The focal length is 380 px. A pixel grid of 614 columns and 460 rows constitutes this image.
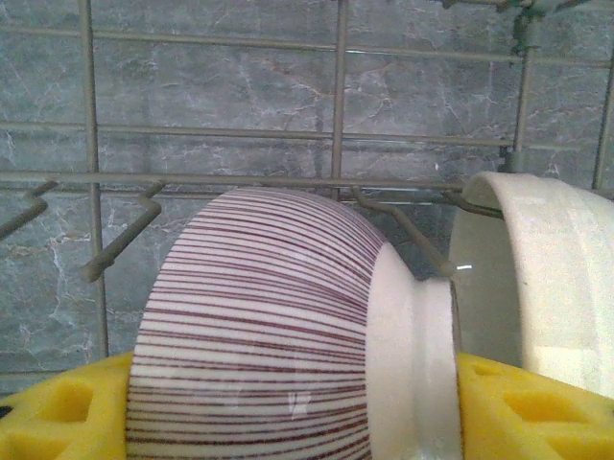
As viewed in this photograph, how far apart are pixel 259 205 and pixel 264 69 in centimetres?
13.2

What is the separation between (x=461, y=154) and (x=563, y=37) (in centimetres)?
8.8

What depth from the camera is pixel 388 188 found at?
21.0cm

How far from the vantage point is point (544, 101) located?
21.7 centimetres

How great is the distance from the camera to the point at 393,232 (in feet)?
0.716

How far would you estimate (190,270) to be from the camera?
80mm

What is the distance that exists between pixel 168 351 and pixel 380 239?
0.192 ft

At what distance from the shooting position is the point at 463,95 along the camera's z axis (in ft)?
0.694

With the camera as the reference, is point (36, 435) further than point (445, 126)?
No

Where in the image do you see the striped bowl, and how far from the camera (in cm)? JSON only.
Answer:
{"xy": [269, 326], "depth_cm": 7.5}

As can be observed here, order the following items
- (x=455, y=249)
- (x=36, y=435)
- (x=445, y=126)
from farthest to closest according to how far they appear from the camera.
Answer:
(x=445, y=126) → (x=455, y=249) → (x=36, y=435)

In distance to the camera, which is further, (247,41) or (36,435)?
(247,41)

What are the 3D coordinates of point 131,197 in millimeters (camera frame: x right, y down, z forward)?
(-96, -16, 201)

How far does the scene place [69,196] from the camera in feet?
0.651

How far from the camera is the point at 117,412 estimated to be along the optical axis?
0.207 ft

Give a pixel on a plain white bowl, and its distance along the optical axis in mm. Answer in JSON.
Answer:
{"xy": [552, 279], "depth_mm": 105}

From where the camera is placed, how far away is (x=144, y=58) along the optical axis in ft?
0.631

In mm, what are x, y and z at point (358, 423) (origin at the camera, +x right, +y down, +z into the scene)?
(10, 40, 75)
